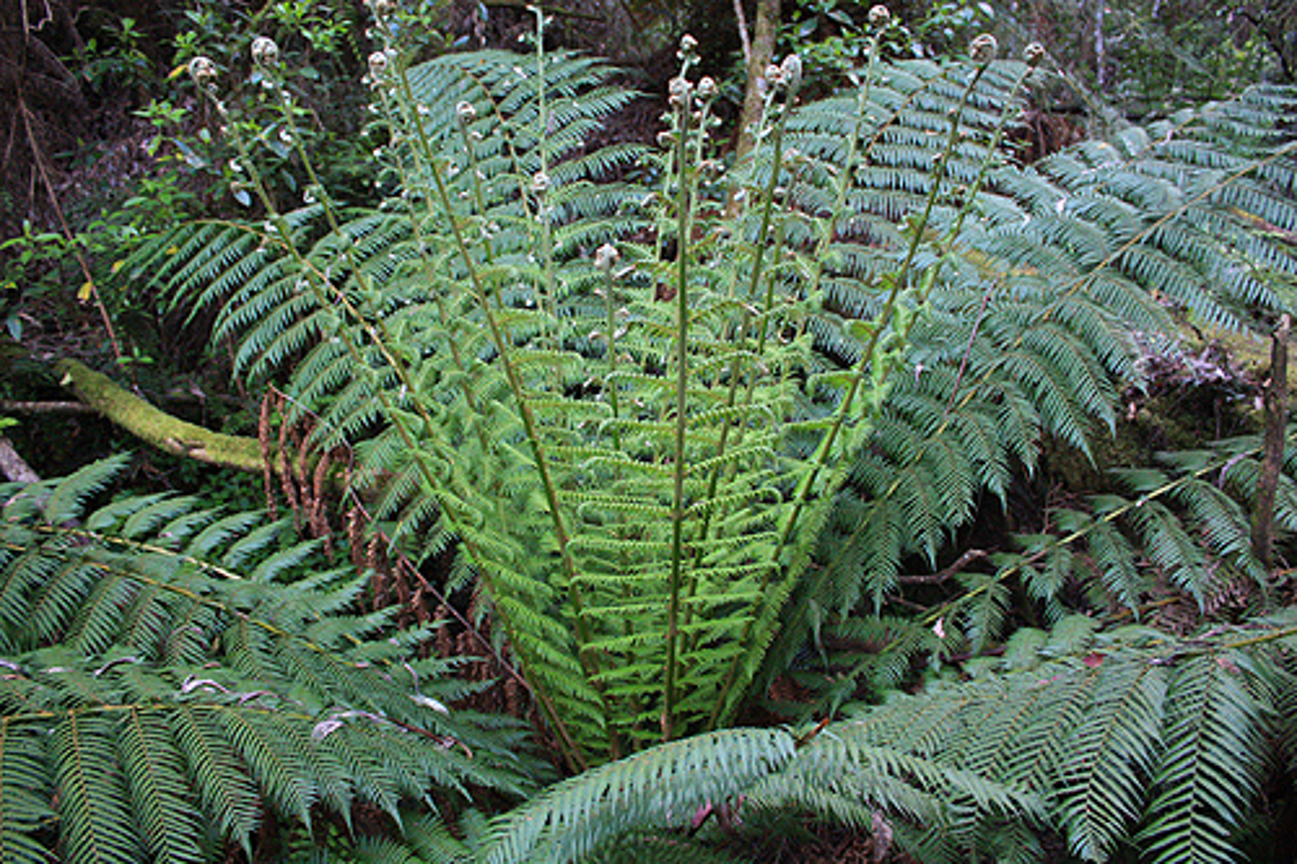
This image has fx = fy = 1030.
Question: camera-to-point at [888, 525] minus camera-to-fern stalk seen at [828, 442]?
Answer: approximately 1.2 ft

Question: how far apart the point at [922, 112] and the point at [1124, 709]
Answer: approximately 6.0 ft

Question: I'd like the distance from the camera to the point at [1124, 709].
Answer: approximately 6.0 ft

Question: Please tell me the depth of the point at [922, 112] as seen from the camera.
Answer: approximately 9.8 ft

Question: Next, the distance between the fern stalk seen at [828, 442] and the point at [888, 525].
Answer: approximately 1.5 ft

Question: From the camera, how far is the point at [1189, 406]?
Answer: approximately 9.9 ft

